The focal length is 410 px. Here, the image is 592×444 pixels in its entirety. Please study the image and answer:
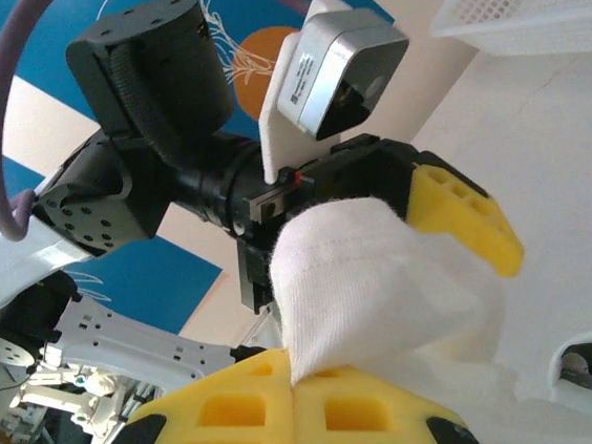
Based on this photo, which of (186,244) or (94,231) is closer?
(94,231)

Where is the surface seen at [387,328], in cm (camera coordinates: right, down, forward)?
(2.0, 2.3, 8.9)

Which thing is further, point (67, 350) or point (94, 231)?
point (67, 350)

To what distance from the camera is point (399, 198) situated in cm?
20.8

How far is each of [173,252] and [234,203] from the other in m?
0.576

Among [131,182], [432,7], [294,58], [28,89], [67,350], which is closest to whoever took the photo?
[294,58]

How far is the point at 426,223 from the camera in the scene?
0.202 m

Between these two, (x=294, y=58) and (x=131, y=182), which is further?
(x=131, y=182)

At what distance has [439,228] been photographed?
19.8 centimetres

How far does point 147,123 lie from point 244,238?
79 millimetres

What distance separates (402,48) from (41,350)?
0.428 metres

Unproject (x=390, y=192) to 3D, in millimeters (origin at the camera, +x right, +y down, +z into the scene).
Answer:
(48, -15, 209)

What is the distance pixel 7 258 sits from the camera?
0.310m

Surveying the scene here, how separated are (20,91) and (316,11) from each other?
0.633 meters

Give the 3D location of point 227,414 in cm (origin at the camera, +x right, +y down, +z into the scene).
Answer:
(-1.2, 3.4, 7.3)

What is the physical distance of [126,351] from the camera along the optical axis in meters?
0.436

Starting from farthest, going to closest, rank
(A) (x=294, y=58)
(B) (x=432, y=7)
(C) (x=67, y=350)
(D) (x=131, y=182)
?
(B) (x=432, y=7)
(C) (x=67, y=350)
(D) (x=131, y=182)
(A) (x=294, y=58)

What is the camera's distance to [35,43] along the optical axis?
0.587m

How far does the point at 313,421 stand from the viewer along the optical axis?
0.063m

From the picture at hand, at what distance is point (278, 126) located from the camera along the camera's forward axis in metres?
0.175

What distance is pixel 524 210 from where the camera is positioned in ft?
1.442

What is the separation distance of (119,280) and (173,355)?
35.0cm

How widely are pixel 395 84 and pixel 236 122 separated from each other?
283 millimetres
